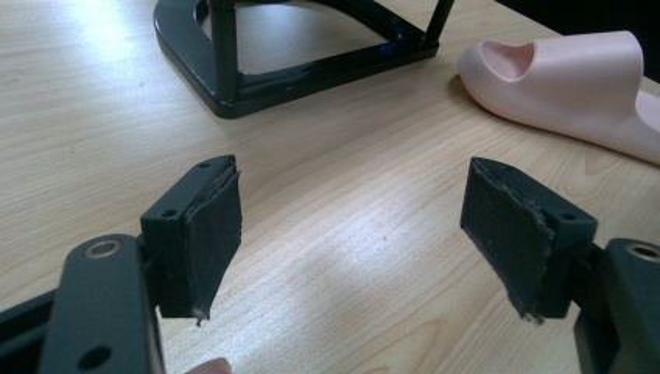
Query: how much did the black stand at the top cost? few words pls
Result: Can't tell from the photo.
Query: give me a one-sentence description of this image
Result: A wrist-camera view of two open black gripper jaws with worn pads over a light wood-grain surface, with a black frame or stand at the top and a pale pink slipper at the upper right.
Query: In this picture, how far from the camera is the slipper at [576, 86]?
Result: 0.286 metres.
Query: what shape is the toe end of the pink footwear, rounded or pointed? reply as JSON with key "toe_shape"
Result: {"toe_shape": "rounded"}
